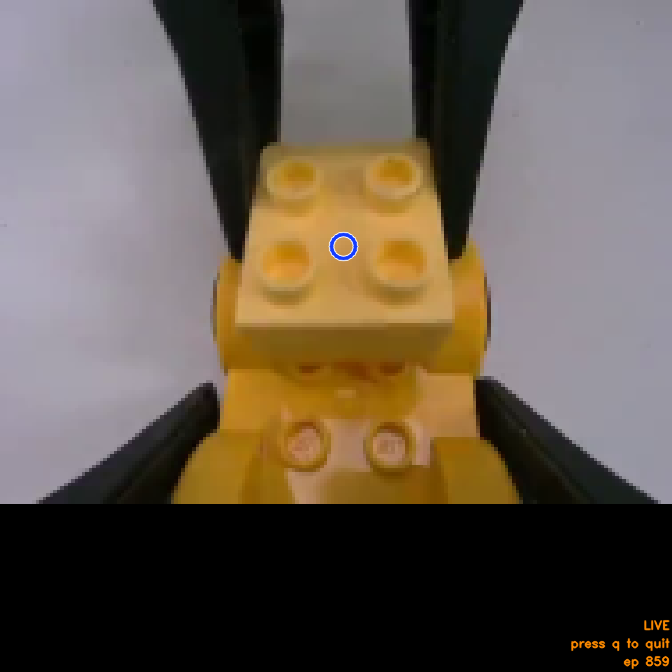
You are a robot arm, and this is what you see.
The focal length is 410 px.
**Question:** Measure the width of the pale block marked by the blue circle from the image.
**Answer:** Just about 3.3 cm.

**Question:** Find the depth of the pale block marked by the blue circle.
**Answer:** Maybe 6.7 cm.

